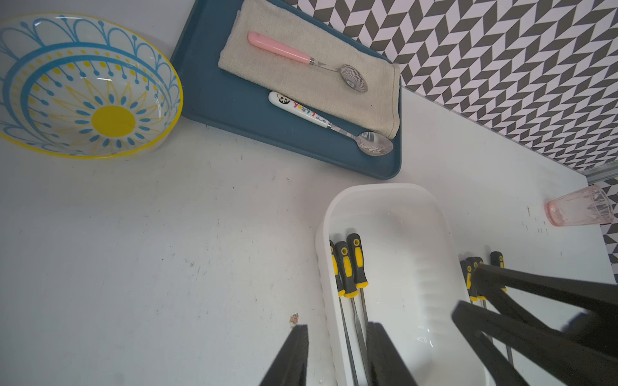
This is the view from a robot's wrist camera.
Q1. How far must the jaws travel forward to reach the level of the patterned bowl @ column 87, row 87? In millimetres, please. A rough figure will do.
A1. 185

Q2. Estimate the sideways and vertical offset of the patterned bowl @ column 87, row 87 from the gripper's line of sight. In millimetres, please. A rough figure will do.
A2. left: 240; up: 88

